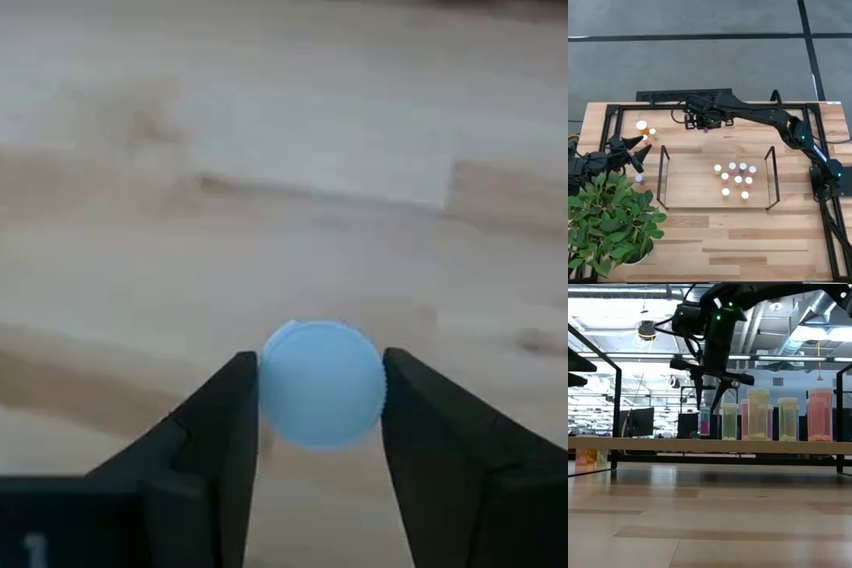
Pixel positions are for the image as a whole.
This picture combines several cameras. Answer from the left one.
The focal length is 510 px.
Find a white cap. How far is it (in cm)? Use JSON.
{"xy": [321, 384], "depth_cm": 9.8}
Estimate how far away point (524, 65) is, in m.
0.21
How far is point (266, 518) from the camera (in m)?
0.23
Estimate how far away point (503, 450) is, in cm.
6.3
